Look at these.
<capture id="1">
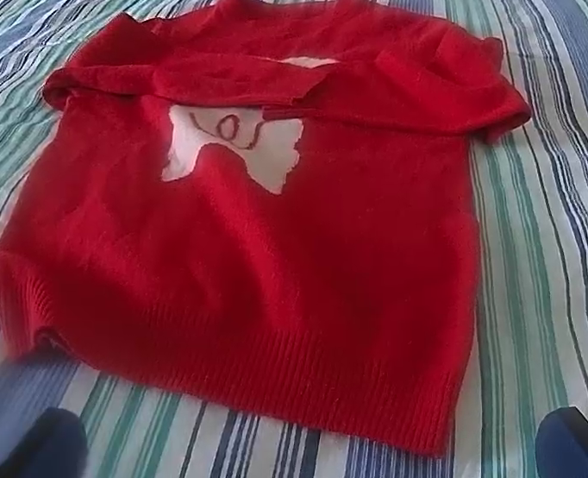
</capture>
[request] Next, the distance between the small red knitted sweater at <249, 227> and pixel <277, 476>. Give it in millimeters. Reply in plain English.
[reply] Straight-line distance, the small red knitted sweater at <249, 227> to pixel <277, 476>: 150 mm.
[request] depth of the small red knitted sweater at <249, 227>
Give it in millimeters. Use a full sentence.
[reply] The small red knitted sweater at <249, 227> appears at a camera distance of 321 mm.
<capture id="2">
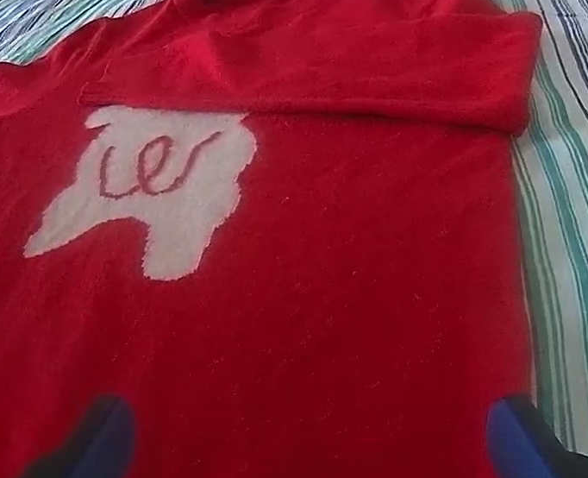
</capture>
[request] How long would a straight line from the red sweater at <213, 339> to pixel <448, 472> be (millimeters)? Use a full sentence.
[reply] As the crow flies, the red sweater at <213, 339> to pixel <448, 472> is 97 mm.
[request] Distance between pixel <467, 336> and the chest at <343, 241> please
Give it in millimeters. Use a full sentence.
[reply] The straight-line distance between pixel <467, 336> and the chest at <343, 241> is 67 mm.
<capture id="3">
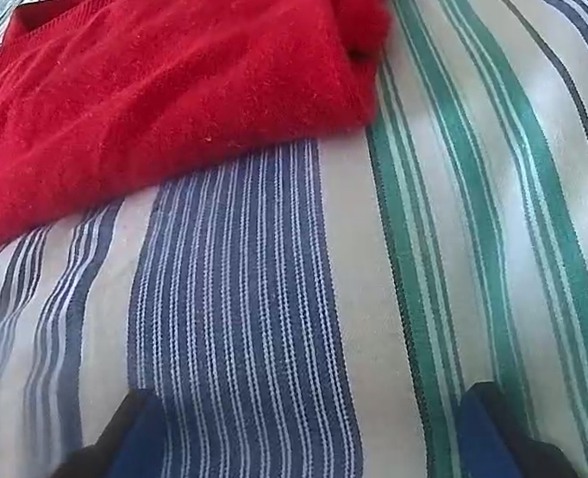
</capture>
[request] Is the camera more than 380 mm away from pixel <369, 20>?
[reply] Nope
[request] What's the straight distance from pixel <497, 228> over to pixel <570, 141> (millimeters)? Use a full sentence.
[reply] The real-world distance between pixel <497, 228> and pixel <570, 141> is approximately 31 mm.
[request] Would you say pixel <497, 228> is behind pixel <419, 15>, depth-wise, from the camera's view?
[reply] Nope
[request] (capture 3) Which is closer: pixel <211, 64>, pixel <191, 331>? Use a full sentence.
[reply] Comparing pixel <211, 64> and pixel <191, 331>, the smaller distance from the camera belongs to pixel <191, 331>.
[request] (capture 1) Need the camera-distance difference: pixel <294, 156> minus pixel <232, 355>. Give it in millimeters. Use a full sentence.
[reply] How much farther pixel <294, 156> is than pixel <232, 355> from the camera: 132 mm.
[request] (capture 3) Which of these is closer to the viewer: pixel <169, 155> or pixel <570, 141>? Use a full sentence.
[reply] When pixel <169, 155> and pixel <570, 141> are compared by distance to the camera, the closer is pixel <570, 141>.
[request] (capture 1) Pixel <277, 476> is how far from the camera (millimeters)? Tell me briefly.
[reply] Pixel <277, 476> is at a depth of 225 mm.
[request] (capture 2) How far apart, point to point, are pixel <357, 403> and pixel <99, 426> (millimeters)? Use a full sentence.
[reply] In the real scene, pixel <357, 403> and pixel <99, 426> are separated by 96 mm, point to point.
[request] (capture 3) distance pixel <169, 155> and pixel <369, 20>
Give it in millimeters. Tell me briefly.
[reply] The distance of pixel <169, 155> from pixel <369, 20> is about 78 mm.
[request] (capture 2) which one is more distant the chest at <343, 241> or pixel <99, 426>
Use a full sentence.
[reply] Of the chest at <343, 241> and pixel <99, 426>, the one sitting further away is the chest at <343, 241>.
